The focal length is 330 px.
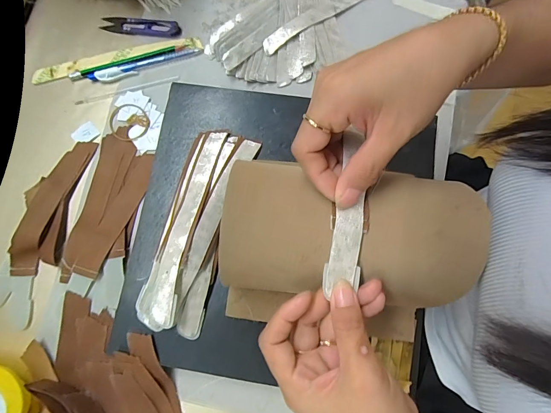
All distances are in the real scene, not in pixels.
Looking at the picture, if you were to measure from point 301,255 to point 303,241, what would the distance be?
11 millimetres

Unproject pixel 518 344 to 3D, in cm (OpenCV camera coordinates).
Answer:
(13.0, 7.4, 17.9)

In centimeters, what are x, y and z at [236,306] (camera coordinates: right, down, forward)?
(-3.8, 9.8, 32.7)

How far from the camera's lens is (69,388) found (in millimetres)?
336

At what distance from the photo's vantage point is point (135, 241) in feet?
1.171

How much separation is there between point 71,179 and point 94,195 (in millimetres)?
34

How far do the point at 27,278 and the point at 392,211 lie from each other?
0.380 metres

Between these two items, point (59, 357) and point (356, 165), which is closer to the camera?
point (356, 165)

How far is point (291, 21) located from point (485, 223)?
1.032 feet

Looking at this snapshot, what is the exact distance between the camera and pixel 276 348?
215 millimetres

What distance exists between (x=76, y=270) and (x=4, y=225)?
0.104m

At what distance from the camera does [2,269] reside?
14.08 inches

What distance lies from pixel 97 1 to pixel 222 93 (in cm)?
21.3

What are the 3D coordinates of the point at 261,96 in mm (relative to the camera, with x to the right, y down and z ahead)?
(-16, -125, 381)

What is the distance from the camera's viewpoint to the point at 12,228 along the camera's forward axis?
36.5cm

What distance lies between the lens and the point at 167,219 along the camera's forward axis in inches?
13.85

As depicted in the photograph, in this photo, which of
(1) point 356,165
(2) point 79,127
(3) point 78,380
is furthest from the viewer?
(2) point 79,127

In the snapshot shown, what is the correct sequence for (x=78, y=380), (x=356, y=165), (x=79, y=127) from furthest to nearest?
(x=79, y=127) → (x=78, y=380) → (x=356, y=165)

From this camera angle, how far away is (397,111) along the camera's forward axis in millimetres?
192

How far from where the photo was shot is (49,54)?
41.6 centimetres

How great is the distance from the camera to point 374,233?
225mm

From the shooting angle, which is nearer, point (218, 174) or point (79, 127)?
point (218, 174)

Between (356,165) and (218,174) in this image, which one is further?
(218,174)
